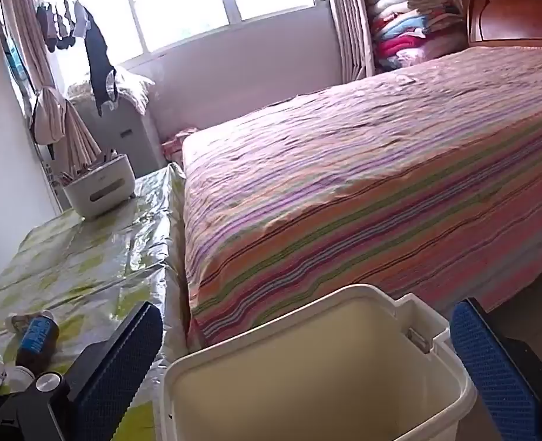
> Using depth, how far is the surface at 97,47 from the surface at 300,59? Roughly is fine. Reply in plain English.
That's roughly 172 centimeters.
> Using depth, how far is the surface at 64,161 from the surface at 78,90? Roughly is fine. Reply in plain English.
That's roughly 52 centimeters.
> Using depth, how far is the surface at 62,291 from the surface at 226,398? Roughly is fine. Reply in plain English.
That's roughly 41 centimeters.
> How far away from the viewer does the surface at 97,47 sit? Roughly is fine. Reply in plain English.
It's about 185 centimeters away.
